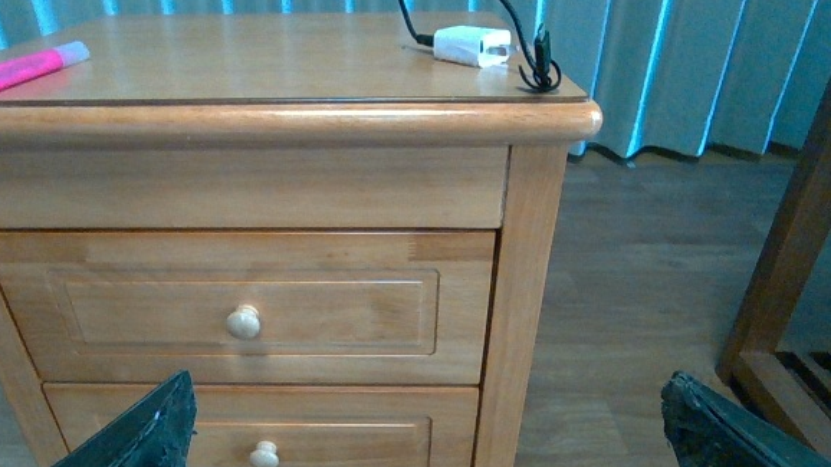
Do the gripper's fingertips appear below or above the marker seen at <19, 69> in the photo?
below
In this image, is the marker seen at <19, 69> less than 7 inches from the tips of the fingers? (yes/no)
no
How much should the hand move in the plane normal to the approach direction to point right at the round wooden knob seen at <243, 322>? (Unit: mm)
left 104 millimetres, then down 184 millimetres
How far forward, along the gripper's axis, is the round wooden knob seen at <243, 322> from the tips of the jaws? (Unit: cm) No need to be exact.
27 centimetres
